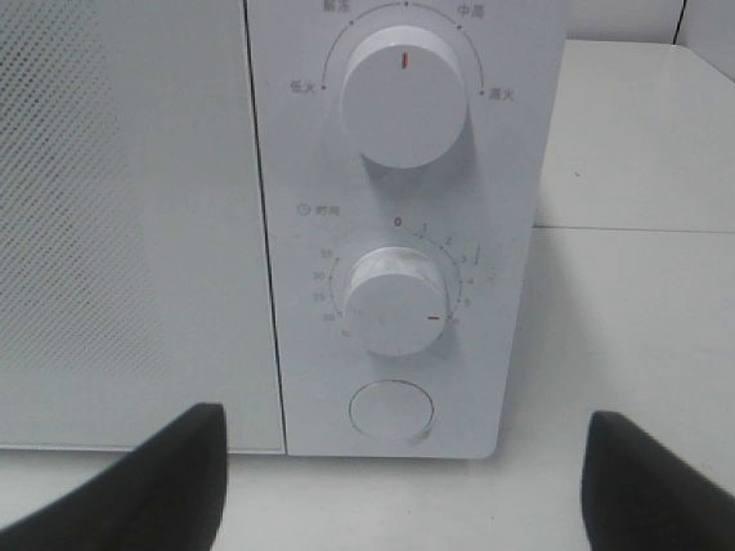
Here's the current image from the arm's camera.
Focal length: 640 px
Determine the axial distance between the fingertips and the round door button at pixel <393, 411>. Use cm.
13.3 centimetres
